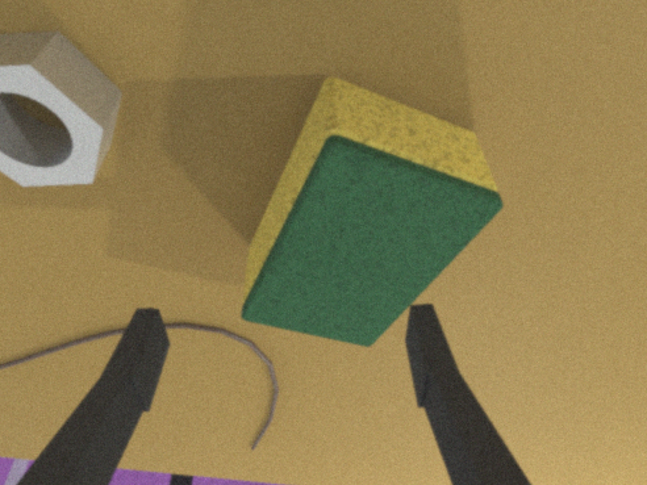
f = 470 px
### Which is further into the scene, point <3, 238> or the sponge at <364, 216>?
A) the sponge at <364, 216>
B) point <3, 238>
B

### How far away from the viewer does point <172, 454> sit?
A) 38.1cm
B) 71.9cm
A

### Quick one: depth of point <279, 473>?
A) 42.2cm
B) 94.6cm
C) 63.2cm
A

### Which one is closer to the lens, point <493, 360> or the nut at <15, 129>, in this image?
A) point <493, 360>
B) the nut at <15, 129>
B

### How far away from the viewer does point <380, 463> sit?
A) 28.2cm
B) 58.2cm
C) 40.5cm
C

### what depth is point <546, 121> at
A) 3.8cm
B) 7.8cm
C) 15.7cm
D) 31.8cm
C

